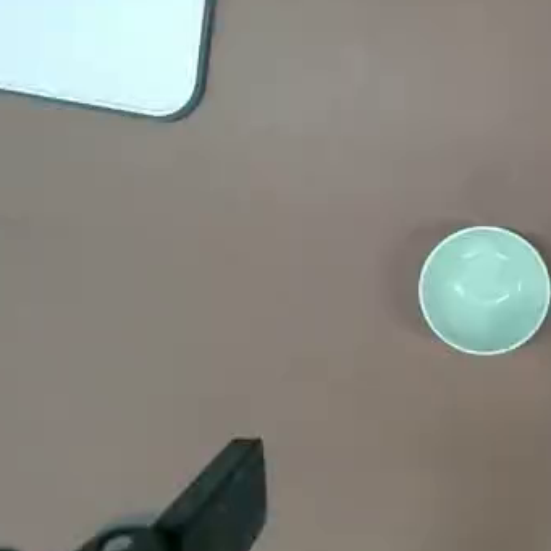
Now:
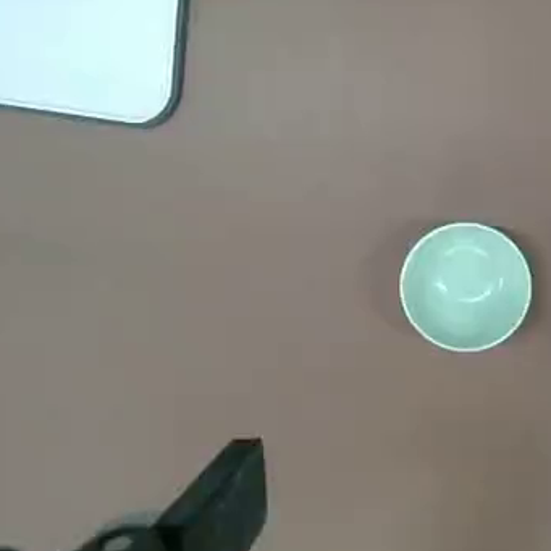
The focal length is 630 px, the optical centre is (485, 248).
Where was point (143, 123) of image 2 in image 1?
[165, 116]
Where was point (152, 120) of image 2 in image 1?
[175, 113]
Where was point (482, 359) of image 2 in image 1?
[497, 363]
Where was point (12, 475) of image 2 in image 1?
[21, 465]
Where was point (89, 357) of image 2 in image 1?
[103, 349]
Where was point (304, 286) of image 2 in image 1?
[321, 285]
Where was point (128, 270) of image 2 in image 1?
[145, 263]
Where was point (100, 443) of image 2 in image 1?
[111, 435]
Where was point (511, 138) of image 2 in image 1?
[533, 143]
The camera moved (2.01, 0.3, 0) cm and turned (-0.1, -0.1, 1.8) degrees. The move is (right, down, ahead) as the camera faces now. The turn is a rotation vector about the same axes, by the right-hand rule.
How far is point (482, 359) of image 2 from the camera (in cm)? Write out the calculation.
Same point in image 1: (497, 363)
Lens distortion: small
Without the rotation = (497, 363) rotated by (0.1, 0.1, -1.8) degrees = (502, 361)
Parallax in x = 502 - 482 = 20 px
Pixels from centre = 502 - 485 = 17 px
Depth = (focal length · move right - pixels from centre · move ahead) / parallax = (630 · 2.01 - 17 · 0) / 20 = (1266.3 - 0) / 20 = 1266.3 / 20 = 63.3 cm
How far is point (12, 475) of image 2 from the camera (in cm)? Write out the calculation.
Same point in image 1: (21, 465)
Lens distortion: too large to triangulate
Depth by eye ≈ 66.1 cm
